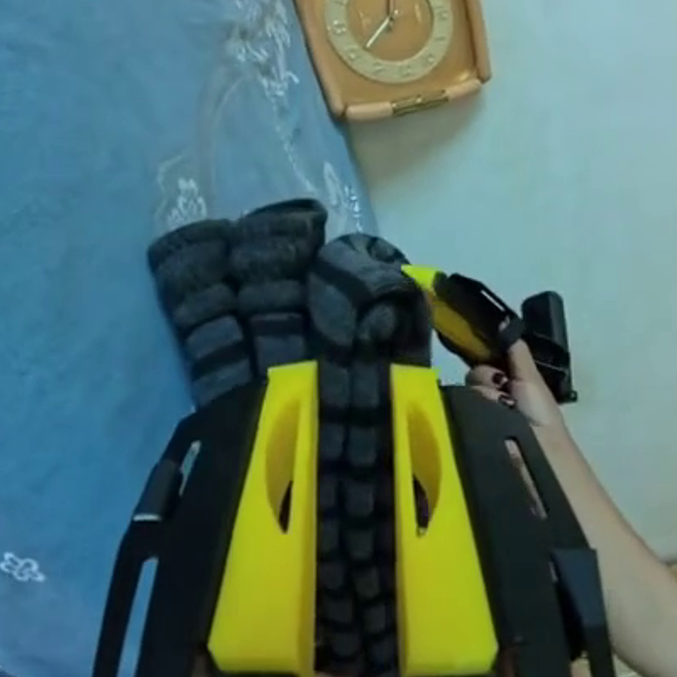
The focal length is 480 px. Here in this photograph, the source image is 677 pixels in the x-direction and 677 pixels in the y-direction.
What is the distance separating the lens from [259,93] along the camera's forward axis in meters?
0.558

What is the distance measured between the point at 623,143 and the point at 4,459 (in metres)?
1.402

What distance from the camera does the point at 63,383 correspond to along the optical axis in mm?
193

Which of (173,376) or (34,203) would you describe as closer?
(34,203)

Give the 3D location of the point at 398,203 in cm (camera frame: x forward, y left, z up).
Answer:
(125.2, -15.9, 36.2)

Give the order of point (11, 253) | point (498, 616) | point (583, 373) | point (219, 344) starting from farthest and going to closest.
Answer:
point (583, 373), point (219, 344), point (11, 253), point (498, 616)

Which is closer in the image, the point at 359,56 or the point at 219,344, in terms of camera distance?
the point at 219,344

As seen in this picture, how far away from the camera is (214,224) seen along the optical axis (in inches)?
10.50

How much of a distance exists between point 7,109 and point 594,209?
134.5 cm

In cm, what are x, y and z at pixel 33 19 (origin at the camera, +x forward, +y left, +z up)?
(18.7, 15.7, 16.9)

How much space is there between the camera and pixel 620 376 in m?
1.441

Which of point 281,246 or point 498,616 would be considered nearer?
point 498,616

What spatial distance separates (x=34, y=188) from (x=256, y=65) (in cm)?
46.8

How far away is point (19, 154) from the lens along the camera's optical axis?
18.1 centimetres

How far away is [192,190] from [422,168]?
3.175 feet

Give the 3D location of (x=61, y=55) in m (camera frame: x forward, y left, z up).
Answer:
(0.212, 0.151, 0.158)

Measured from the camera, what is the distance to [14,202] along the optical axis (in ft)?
0.581

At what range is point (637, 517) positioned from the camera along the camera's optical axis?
1.760 metres

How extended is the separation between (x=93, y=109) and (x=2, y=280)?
0.128 m

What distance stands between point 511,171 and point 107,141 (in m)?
1.140

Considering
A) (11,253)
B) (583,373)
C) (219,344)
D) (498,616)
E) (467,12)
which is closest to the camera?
(498,616)

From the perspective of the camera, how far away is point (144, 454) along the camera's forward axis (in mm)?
232

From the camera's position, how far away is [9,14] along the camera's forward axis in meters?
0.171
